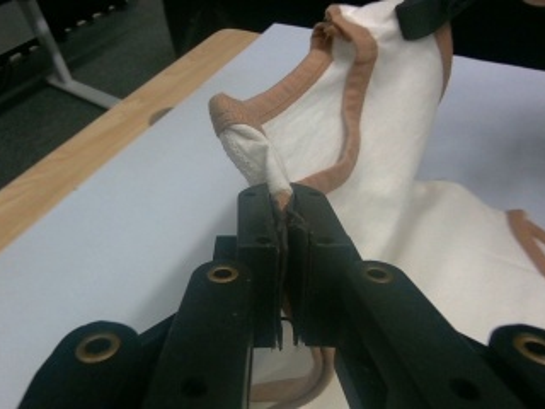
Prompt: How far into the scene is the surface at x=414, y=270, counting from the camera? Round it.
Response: I'd say 28 centimeters.

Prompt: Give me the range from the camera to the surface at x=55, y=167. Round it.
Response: The depth is 40 centimeters.

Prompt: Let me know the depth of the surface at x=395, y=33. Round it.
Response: It's about 19 centimeters away.

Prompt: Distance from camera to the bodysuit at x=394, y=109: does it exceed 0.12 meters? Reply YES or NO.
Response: YES

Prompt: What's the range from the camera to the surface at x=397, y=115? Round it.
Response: Its depth is about 19 centimeters.

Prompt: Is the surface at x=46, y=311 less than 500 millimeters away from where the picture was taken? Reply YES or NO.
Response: YES

